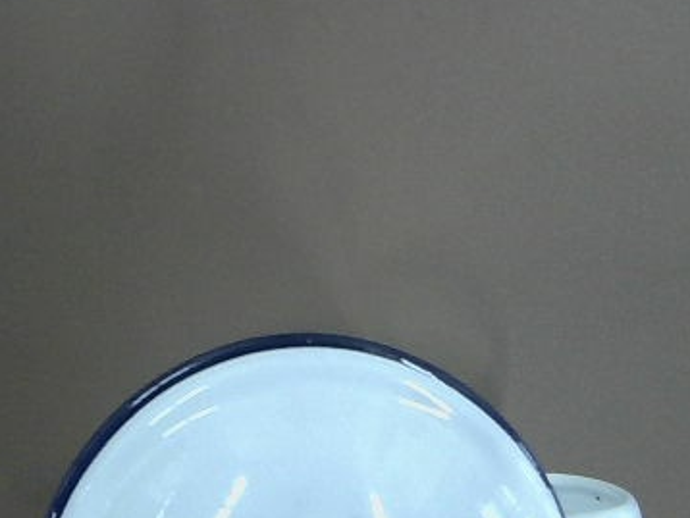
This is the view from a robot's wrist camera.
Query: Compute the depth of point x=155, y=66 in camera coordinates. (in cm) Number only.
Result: 28.5
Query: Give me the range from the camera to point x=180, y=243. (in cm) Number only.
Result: 28.5
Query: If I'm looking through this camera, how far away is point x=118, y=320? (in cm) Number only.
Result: 28.3
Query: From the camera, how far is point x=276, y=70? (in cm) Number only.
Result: 28.8
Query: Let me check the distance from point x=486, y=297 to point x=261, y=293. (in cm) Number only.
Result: 7.2
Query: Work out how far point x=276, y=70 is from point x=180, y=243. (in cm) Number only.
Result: 6.5
